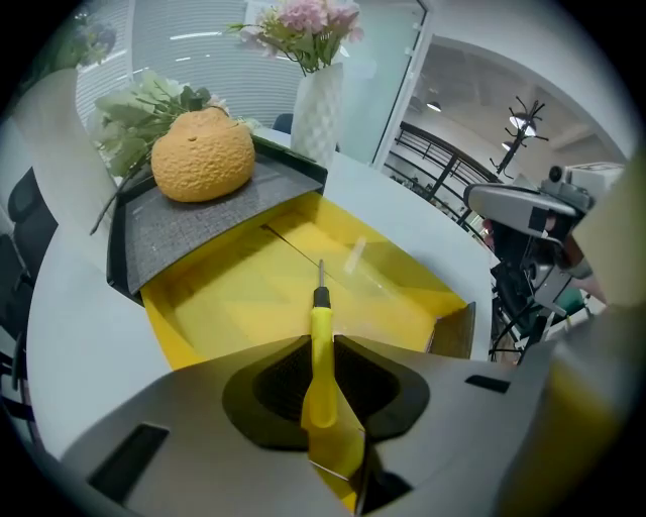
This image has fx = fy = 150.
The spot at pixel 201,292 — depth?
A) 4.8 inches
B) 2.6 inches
A)
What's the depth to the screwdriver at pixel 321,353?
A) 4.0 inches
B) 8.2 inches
A)
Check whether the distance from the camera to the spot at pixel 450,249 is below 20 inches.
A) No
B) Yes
B)
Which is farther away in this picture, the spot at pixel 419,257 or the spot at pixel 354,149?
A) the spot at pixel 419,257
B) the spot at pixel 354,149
B)
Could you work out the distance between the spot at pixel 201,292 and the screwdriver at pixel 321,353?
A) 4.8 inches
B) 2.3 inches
A)
